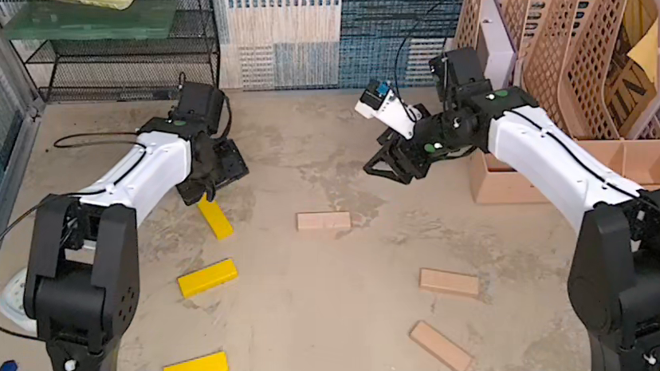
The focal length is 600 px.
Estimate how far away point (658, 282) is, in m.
0.562
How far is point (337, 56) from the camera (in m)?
1.212
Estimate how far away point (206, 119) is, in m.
0.825
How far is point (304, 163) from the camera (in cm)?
112.1
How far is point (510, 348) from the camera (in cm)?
90.3
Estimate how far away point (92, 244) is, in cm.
60.4
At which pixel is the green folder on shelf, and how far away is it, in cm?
(26, 19), 101.4 cm
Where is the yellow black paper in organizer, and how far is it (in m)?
(631, 80), 1.008 m
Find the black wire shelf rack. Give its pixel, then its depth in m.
(72, 42), 1.162 m
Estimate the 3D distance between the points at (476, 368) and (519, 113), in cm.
40.5
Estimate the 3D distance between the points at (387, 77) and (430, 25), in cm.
14.3
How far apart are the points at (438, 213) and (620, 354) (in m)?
0.485
